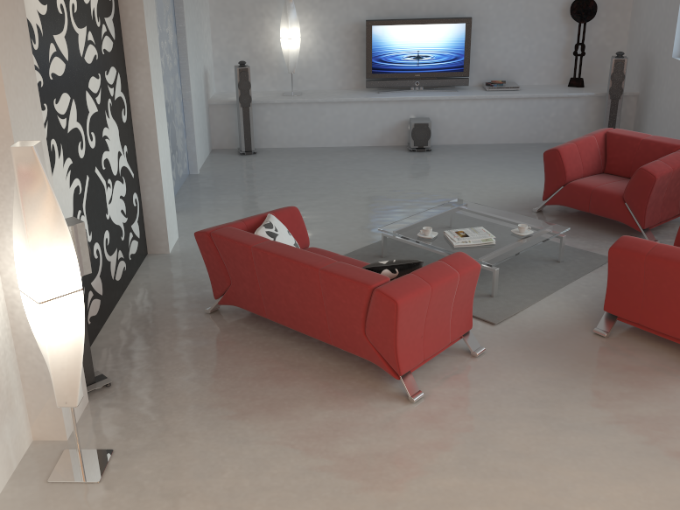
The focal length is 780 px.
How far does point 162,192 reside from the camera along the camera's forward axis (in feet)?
22.0

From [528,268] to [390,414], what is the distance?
7.97ft

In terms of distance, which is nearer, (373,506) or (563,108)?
(373,506)

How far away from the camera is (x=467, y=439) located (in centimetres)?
433

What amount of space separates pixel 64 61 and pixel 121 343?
1.94 metres

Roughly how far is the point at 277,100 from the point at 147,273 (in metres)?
4.22

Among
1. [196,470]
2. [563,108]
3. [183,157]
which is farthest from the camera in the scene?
[563,108]

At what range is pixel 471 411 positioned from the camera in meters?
4.59

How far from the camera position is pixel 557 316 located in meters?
5.71

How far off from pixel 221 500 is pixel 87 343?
4.79ft

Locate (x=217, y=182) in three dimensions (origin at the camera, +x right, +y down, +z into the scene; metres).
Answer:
(-1.42, -0.84, 8.93)

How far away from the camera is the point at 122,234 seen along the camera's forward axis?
6134mm

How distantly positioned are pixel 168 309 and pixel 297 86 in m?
5.52

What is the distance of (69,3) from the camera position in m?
5.01

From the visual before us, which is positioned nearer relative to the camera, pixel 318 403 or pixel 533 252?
pixel 318 403

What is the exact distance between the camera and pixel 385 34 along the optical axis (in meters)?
10.1

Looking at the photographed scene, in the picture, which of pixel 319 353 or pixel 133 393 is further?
pixel 319 353

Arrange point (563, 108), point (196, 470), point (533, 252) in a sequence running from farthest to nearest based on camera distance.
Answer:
point (563, 108) > point (533, 252) > point (196, 470)

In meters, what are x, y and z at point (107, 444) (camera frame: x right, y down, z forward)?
(-1.31, 1.07, 4.30)

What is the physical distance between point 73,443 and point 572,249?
4.49 m

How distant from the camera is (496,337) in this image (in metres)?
5.42

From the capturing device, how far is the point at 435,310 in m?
4.78

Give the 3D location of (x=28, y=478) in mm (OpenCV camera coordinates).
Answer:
(-1649, 1182, 4034)
